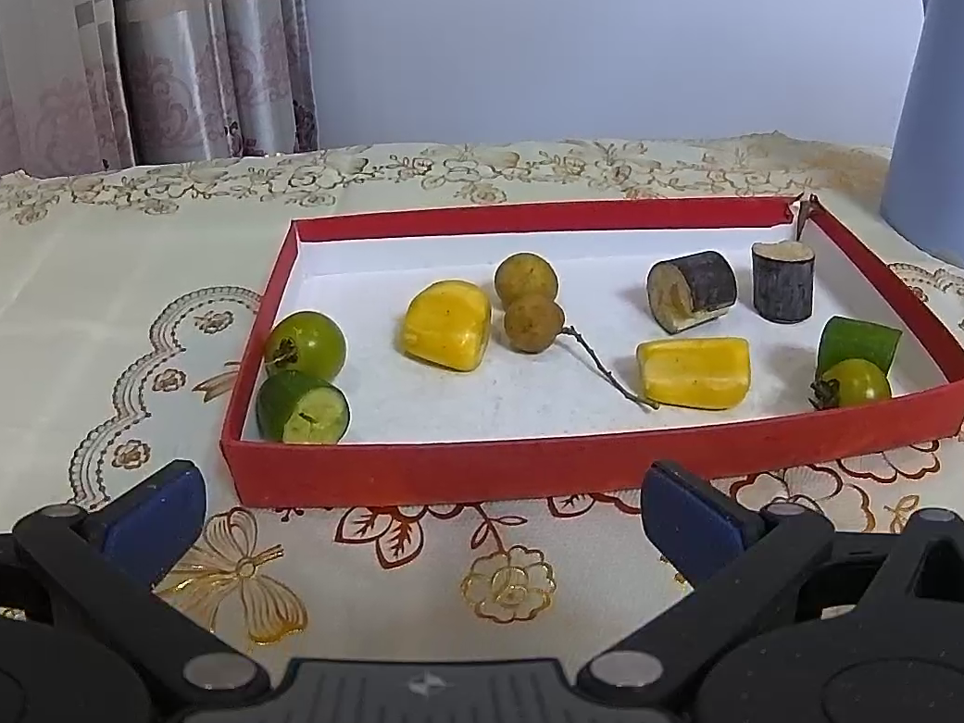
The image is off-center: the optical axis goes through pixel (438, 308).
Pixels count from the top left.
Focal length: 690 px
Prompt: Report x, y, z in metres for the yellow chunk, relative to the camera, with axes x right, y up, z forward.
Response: 0.010, -0.011, 0.306

